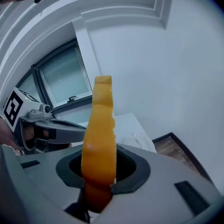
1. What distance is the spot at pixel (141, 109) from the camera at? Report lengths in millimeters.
About 724 millimeters.
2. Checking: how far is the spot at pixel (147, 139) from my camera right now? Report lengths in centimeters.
About 31 centimeters.
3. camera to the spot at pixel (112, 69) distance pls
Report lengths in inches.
About 21 inches.
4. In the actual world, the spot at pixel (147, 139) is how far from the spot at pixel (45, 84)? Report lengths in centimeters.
About 144 centimeters.
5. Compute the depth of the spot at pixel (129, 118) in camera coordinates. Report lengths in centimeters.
About 54 centimeters.
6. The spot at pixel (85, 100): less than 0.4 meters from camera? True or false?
False.
